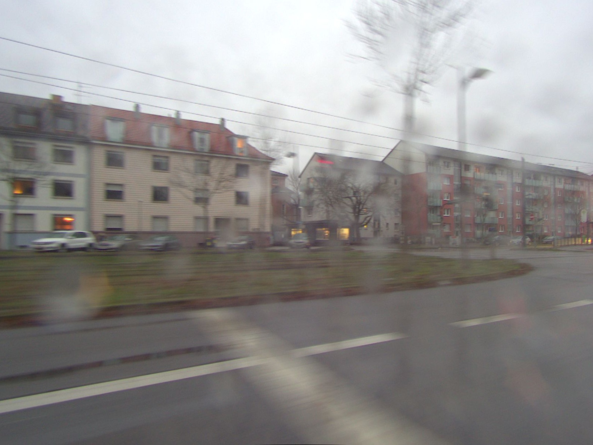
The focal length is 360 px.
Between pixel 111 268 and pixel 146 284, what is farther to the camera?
pixel 111 268

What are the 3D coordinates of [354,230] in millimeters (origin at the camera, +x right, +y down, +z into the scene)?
(9554, 1360, 60344)

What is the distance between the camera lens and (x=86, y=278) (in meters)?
8.59

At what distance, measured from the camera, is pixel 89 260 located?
573 inches

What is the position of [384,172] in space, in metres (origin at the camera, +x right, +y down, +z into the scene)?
(15.43, -8.40, 63.86)

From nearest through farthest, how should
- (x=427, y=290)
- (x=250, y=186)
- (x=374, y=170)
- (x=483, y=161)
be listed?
1. (x=427, y=290)
2. (x=250, y=186)
3. (x=374, y=170)
4. (x=483, y=161)

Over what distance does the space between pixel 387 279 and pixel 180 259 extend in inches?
363

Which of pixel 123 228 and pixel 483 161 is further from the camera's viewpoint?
pixel 483 161

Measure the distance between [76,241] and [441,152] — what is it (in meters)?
55.8

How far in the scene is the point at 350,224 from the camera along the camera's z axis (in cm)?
5993

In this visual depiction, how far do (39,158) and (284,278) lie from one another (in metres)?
33.7

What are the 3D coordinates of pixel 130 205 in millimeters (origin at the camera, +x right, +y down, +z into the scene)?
(-16430, -1611, 36448)

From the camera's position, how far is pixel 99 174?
3523 centimetres

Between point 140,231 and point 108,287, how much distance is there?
31.7 m

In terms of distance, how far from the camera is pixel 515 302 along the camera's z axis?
735 cm

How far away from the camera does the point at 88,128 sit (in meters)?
35.7

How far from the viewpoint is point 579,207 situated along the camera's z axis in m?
38.6

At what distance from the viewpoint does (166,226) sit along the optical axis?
38186 mm

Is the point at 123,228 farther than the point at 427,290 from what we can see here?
Yes

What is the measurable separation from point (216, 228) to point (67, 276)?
3299 centimetres

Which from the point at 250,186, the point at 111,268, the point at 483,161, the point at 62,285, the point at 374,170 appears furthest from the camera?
the point at 483,161

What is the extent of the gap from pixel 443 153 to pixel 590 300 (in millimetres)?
59520

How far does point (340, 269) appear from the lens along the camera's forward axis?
442 inches
